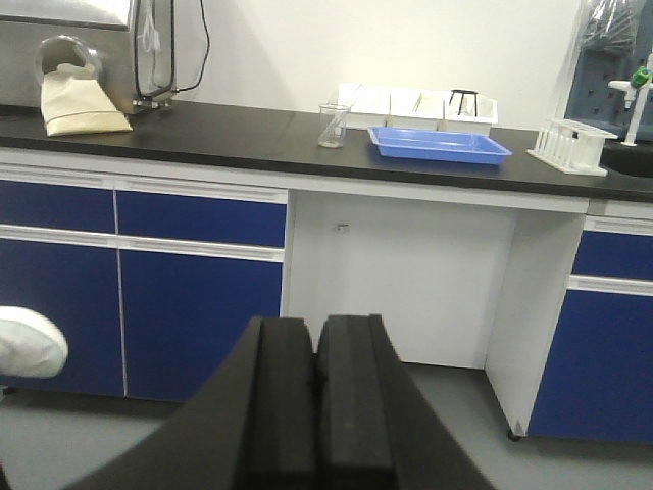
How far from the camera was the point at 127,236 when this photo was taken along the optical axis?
1.173 meters

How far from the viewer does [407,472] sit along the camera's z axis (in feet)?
0.215

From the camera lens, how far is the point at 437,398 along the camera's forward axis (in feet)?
5.072

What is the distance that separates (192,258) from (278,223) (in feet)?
0.735

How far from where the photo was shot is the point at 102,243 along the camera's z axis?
117.9cm

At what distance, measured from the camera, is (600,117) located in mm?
1697

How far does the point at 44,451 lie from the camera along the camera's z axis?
4.061 feet

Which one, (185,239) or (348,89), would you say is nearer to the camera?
(185,239)

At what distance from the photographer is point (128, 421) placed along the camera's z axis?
134.8 centimetres

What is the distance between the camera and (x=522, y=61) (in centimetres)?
168.1

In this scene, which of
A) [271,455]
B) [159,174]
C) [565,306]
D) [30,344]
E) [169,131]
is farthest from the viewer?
[169,131]

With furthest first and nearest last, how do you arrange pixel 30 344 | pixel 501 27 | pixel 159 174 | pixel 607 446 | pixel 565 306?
pixel 501 27
pixel 607 446
pixel 565 306
pixel 159 174
pixel 30 344

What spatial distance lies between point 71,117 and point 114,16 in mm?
261

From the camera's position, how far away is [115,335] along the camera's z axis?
1.258m

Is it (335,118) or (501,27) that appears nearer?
(335,118)

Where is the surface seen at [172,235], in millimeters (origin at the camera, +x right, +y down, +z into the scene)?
(-331, 28, 1168)

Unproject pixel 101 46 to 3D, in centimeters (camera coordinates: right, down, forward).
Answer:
(-51.0, -42.4, 120.6)

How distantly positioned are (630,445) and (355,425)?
1.700m

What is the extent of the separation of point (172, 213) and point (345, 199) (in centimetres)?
54.0

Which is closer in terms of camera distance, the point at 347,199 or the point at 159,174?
the point at 159,174

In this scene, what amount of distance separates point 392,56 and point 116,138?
3.192 ft

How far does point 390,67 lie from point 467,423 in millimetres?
1153

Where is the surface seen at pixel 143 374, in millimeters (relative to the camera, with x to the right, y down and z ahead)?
(-440, 387, 1293)
